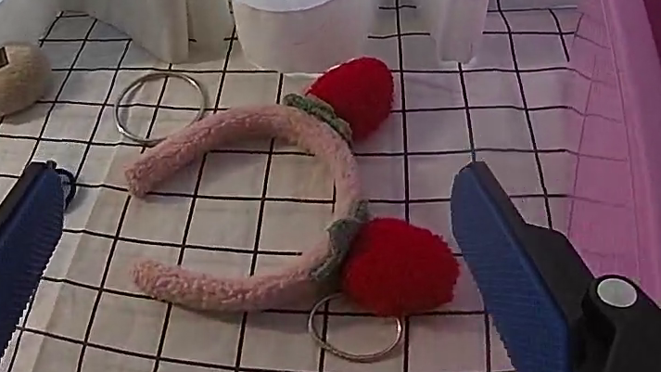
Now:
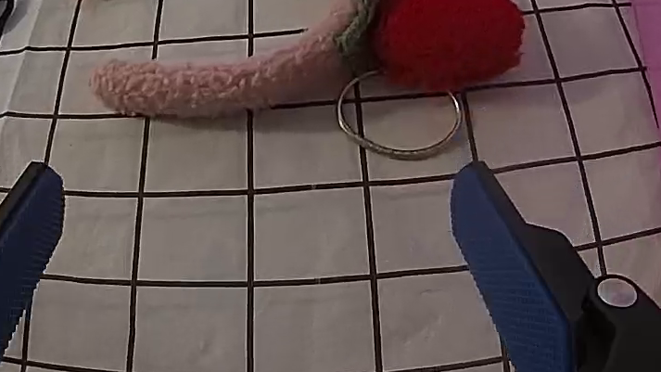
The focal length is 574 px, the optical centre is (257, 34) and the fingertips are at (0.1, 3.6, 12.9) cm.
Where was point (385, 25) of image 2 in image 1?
[350, 266]
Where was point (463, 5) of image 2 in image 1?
[412, 255]
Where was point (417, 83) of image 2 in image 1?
[371, 307]
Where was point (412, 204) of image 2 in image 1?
out of view
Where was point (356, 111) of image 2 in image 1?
[323, 321]
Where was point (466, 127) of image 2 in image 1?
[403, 343]
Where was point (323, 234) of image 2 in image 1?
out of view
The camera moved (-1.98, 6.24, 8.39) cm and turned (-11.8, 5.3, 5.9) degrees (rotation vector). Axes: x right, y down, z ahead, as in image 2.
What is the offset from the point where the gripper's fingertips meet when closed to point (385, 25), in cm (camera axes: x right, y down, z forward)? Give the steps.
Match in image 1: (350, 266)
Lens distortion: too large to triangulate
Depth by eye ~ 22.7 cm
Right of the camera = (x - centre x) * depth / focal length = (385 - 257) * 22.7 / 574 = 5.1 cm
Down from the camera = (y - centre y) * depth / focal length = (25 - 34) * 22.7 / 574 = -0.4 cm
Offset = (right, down, depth) - fingertips = (5.1, -0.4, 22.7) - (0.1, 3.6, 12.9) = (5.0, -4.0, 9.8) cm
Between the fingers? no
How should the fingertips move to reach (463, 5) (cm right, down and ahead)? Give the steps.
Match in image 1: (412, 255)
Lens distortion: too large to triangulate
Depth by eye ~ 21.9 cm
Right of the camera ~ 8.2 cm
Down from the camera ~ -1.2 cm
Offset = (right, down, depth) - fingertips = (8.2, -1.2, 21.9) - (0.1, 3.6, 12.9) = (8.1, -4.8, 9.0) cm
Between the fingers? no
